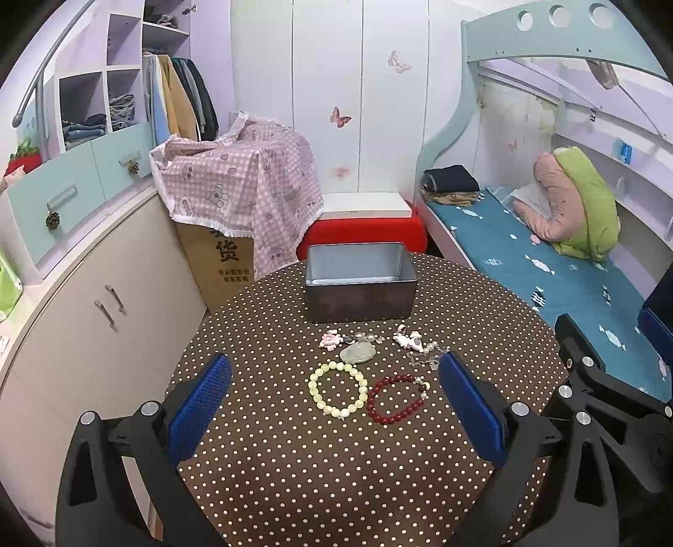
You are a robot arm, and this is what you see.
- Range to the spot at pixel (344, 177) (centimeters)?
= 159.6
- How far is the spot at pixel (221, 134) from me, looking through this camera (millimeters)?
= 1257
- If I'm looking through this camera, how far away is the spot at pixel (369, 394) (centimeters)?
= 27.0
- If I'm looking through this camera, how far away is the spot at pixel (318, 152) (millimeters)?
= 1474
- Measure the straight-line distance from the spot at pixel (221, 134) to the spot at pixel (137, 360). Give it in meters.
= 1.288
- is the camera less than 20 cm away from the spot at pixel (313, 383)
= no
